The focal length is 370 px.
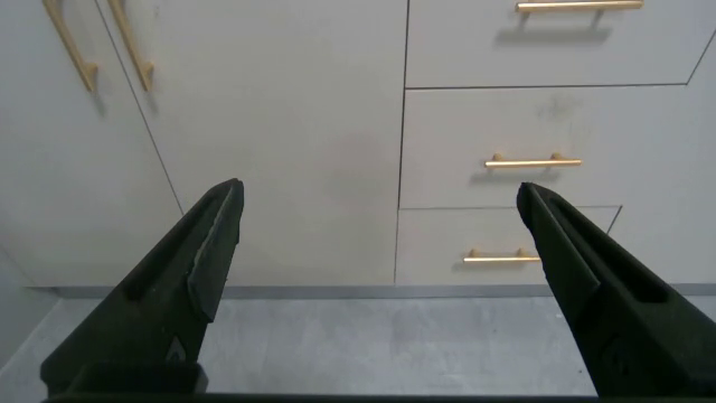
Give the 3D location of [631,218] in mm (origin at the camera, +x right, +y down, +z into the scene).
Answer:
(489, 31, 651)

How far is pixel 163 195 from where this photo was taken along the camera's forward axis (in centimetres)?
63.4

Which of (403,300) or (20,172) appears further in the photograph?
(403,300)

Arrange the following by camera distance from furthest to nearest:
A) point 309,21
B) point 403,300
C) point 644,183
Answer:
point 403,300 → point 644,183 → point 309,21

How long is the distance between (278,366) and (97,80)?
0.591 m

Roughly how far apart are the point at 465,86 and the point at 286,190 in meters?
0.319

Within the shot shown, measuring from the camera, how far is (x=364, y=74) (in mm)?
490

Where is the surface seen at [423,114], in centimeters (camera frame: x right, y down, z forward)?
(9.4, -12.3, 52.3)

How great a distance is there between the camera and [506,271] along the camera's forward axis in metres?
0.722

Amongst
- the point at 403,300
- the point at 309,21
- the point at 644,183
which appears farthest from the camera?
the point at 403,300

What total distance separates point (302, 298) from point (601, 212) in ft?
2.041

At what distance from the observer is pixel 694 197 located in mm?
625

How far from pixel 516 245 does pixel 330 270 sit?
13.99 inches

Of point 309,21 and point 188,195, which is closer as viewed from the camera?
point 309,21

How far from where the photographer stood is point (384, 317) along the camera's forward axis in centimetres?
79.9

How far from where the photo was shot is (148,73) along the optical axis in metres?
0.497

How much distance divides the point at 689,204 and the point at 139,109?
0.912 metres

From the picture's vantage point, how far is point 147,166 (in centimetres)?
59.7

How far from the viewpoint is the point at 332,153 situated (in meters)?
0.565

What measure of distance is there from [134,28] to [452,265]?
63.2cm

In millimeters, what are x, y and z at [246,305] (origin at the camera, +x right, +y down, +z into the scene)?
(-255, 240, 847)

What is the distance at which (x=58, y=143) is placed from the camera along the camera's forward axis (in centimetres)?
57.4

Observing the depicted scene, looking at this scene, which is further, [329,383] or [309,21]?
[329,383]
